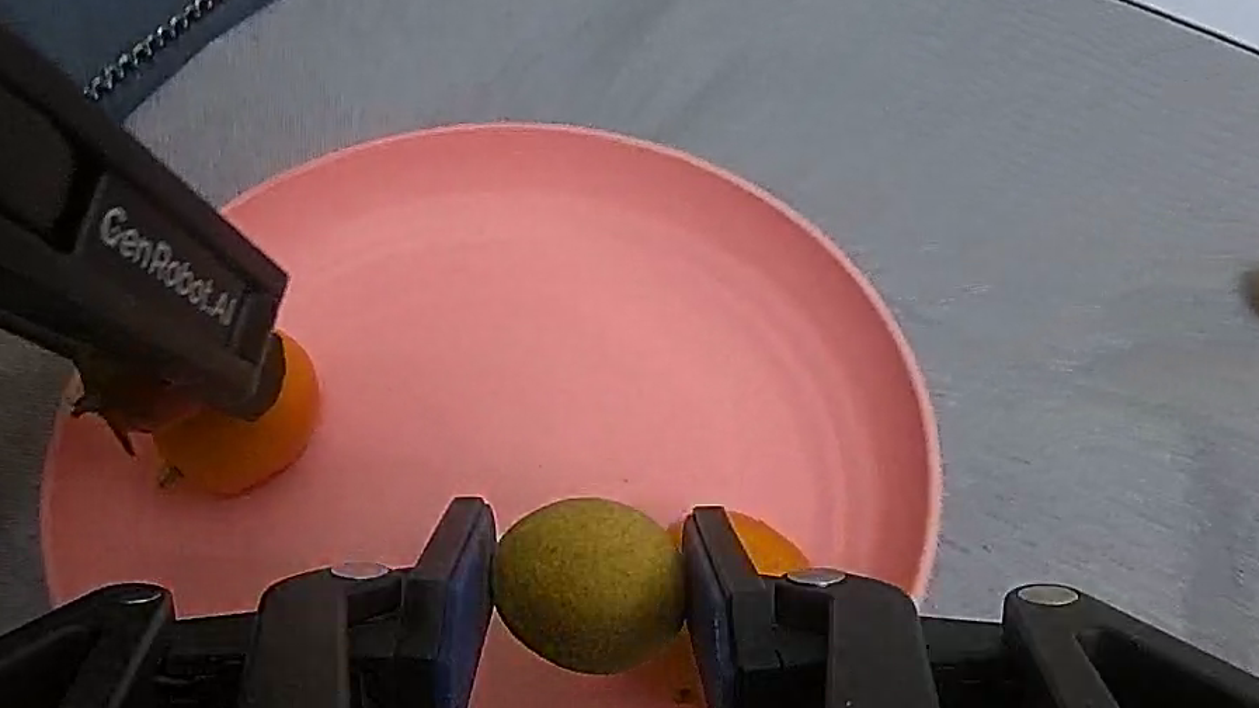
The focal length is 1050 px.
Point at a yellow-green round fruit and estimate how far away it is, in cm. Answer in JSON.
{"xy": [588, 586], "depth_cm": 12.3}
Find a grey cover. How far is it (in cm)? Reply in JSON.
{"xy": [1057, 174], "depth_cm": 31.7}
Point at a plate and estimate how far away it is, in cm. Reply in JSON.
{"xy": [527, 320], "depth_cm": 26.6}
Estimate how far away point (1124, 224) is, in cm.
30.1
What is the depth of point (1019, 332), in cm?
27.4
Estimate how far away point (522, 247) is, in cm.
28.1
